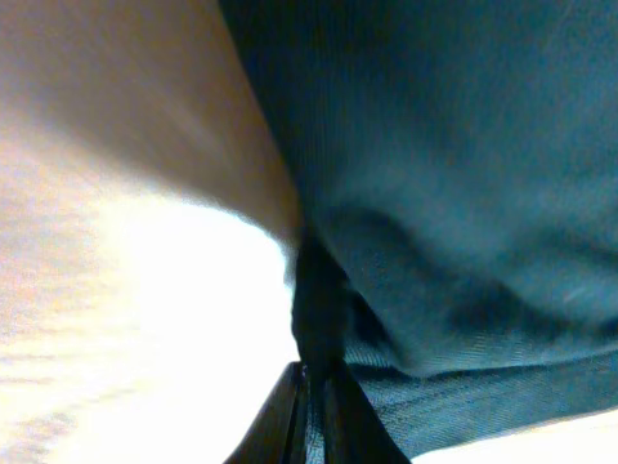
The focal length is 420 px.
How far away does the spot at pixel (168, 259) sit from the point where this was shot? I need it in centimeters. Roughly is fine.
12 cm.

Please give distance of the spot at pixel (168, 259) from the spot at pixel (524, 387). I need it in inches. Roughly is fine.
6 in.

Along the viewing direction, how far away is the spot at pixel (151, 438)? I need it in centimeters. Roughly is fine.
15 cm.

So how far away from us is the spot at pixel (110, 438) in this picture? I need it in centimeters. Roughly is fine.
15 cm.

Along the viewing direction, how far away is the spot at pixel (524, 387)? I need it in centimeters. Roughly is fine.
17 cm.

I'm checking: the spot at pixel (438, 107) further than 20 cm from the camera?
No.

